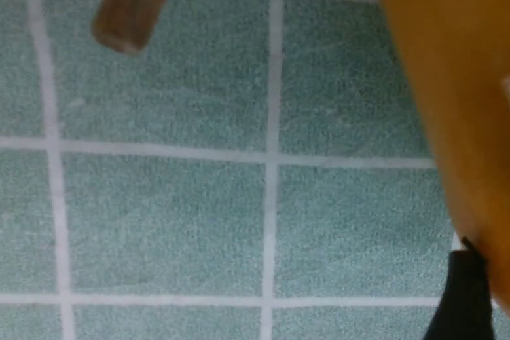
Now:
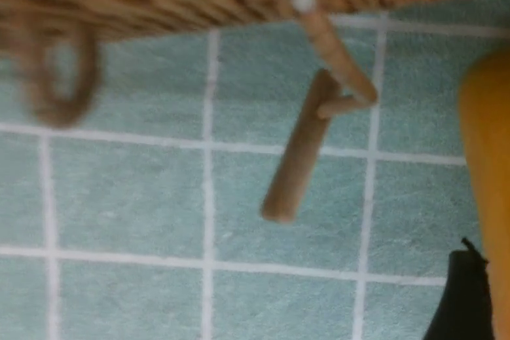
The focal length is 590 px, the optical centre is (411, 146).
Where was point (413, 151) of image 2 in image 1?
out of view
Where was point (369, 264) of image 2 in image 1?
[282, 142]
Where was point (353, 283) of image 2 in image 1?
[260, 167]
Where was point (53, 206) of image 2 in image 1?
out of view
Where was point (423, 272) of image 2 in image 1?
[355, 151]
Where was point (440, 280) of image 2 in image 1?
[377, 161]
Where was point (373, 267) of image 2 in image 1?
[287, 146]
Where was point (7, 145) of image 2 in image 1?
out of view
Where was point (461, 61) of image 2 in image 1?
out of view
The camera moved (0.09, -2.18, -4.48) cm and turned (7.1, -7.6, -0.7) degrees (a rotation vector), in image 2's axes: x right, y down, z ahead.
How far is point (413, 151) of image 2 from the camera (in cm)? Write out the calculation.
In image 1: out of view, so can't triangulate
Depth ≈ 18.6 cm
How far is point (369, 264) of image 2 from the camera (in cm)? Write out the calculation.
In image 1: (282, 142)
Lens distortion: small
Corrected for the turn = (282, 142) rotated by (-7.1, 7.6, 0.7) degrees = (361, 214)
Shift in y = 214 − 264 = -50 px
Pixels from centre = 214 − 146 = 68 px
Depth = (focal length × move down − pixels from centre × move ahead) ÷ shift = (590 × (-2.18) − 68 × (-4.48)) ÷ (-50) = (-1286.2 − (-304.64)) ÷ (-50) = -981.56 ÷ (-50) = 19.6 cm
